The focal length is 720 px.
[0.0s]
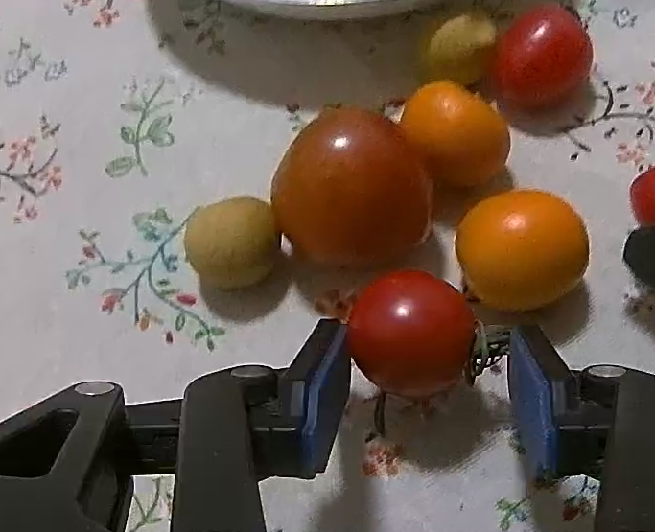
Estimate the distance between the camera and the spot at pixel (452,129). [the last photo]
19 cm
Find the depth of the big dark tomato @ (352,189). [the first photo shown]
17 cm
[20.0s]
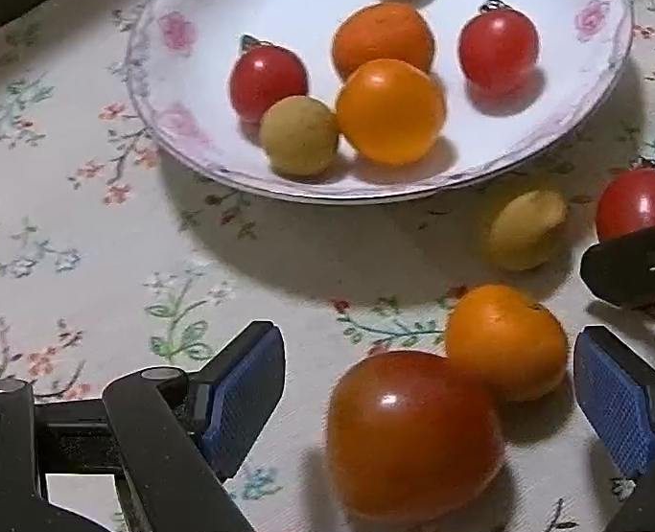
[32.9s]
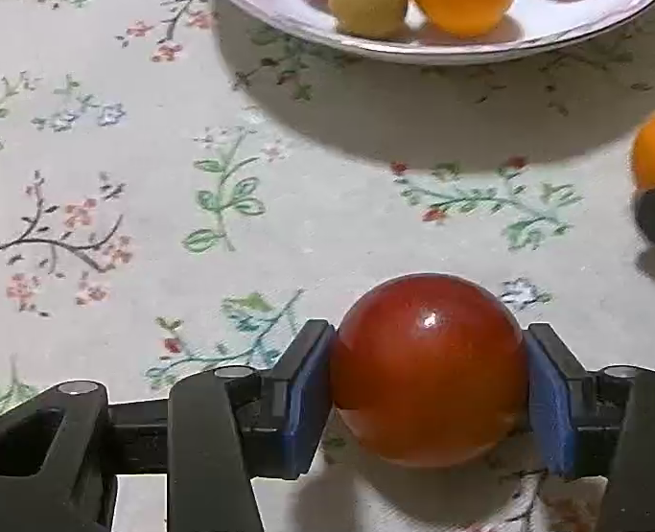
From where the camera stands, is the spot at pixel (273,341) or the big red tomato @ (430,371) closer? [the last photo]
the big red tomato @ (430,371)
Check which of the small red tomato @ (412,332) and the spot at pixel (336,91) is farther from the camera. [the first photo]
the spot at pixel (336,91)
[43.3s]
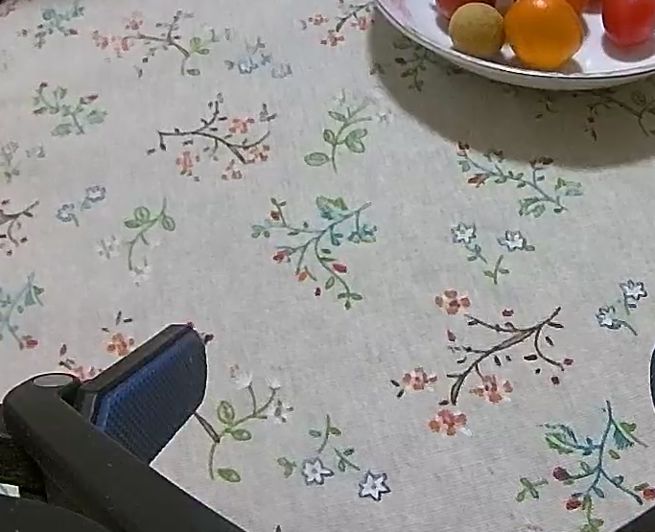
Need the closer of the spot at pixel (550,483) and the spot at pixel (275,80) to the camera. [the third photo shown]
the spot at pixel (550,483)
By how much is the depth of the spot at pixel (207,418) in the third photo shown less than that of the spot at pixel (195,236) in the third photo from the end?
14 cm
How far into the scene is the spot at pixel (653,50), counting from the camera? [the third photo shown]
21 cm
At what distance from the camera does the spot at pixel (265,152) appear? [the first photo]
22 cm
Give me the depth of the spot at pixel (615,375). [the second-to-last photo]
10 cm
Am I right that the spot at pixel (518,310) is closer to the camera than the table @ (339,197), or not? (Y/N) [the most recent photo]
Y
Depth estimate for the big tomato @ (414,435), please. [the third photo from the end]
15 cm
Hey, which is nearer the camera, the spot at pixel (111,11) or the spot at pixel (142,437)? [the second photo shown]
the spot at pixel (142,437)
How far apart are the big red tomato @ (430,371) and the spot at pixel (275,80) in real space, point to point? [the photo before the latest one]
13 cm
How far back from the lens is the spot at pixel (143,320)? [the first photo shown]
19 cm
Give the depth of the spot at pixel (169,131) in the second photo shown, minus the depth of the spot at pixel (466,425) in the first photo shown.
5 cm
